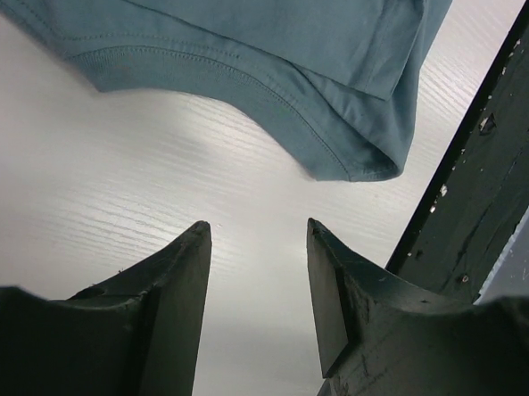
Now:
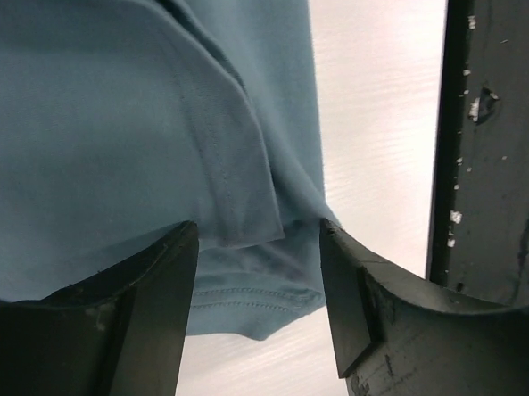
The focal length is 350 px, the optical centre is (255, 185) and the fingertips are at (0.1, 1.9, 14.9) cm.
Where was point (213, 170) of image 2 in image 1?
[380, 30]
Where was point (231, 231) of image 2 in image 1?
[366, 75]
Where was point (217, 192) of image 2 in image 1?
[373, 45]
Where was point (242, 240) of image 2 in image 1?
[367, 85]
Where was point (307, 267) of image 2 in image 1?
[381, 132]
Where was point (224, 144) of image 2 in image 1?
[397, 18]
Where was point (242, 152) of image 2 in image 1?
[402, 29]
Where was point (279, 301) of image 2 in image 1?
[341, 158]
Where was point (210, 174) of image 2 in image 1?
[377, 31]
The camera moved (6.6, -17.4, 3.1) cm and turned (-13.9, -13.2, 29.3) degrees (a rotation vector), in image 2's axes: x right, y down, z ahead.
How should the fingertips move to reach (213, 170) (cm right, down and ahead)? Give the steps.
In image 1: (380, 30)
Lens distortion: small
Corrected for the turn = (380, 30) rotated by (13.9, 13.2, -29.3) degrees = (361, -187)
Shift in y = -187 - 170 = -357 px
Pixels from centre = -187 - 185 = -372 px
Depth = (focal length · move down - pixels from centre · move ahead) / shift = (350 · (-17.4) - (-372) · 3.1) / (-357) = (-6090 - (-1153.2)) / (-357) = -4936.8 / (-357) = 13.8 cm
Right of the camera = (x - centre x) · depth / focal length = (213 - 255) · 13.8 / 350 = -1.7 cm
Down from the camera = (y - centre y) · depth / focal length = (170 - 185) · 13.8 / 350 = -0.6 cm
Offset = (right, down, depth) - fingertips = (-1.7, -0.6, 13.8) - (0.1, 1.9, 14.9) = (-1.8, -2.5, -1.1) cm
Would closing now pinch that exact spot? no
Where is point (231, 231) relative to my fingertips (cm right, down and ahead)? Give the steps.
In image 1: (366, 75)
Lens distortion: small
Corrected for the turn = (366, 75) rotated by (13.9, 13.2, -29.3) degrees = (371, -117)
Shift in y = -117 - 231 = -348 px
Pixels from centre = -117 - 185 = -302 px
Depth = (focal length · move down - pixels from centre · move ahead) / shift = (350 · (-17.4) - (-302) · 3.1) / (-348) = (-6090 - (-936.2)) / (-348) = -5153.8 / (-348) = 14.8 cm
Right of the camera = (x - centre x) · depth / focal length = (231 - 255) · 14.8 / 350 = -1.0 cm
Down from the camera = (y - centre y) · depth / focal length = (231 - 185) · 14.8 / 350 = 1.9 cm
Offset = (right, down, depth) - fingertips = (-1.0, 1.9, 14.8) - (0.1, 1.9, 14.9) = (-1.1, 0.0, -0.1) cm
Would closing now pinch that exact spot? yes
